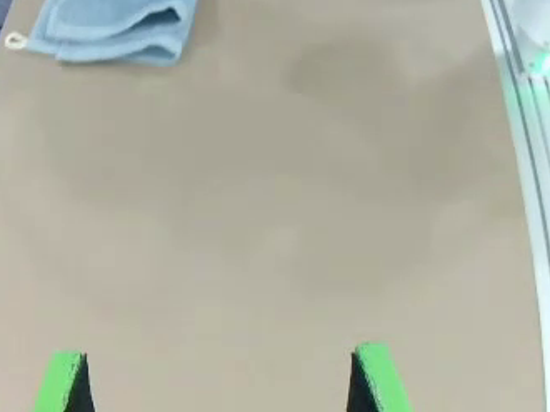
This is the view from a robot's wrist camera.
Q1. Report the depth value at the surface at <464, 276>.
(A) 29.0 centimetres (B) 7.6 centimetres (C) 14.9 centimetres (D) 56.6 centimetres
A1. D

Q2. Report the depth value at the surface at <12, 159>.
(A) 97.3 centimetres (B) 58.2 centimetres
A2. B

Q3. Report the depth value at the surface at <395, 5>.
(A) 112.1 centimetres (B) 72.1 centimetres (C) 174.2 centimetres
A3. B

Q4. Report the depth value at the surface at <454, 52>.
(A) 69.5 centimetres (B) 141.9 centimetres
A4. A

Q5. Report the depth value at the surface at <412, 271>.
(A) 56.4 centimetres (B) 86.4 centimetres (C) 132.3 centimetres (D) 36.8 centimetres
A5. A

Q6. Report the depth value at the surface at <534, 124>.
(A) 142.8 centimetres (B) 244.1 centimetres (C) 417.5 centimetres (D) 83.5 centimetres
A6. D

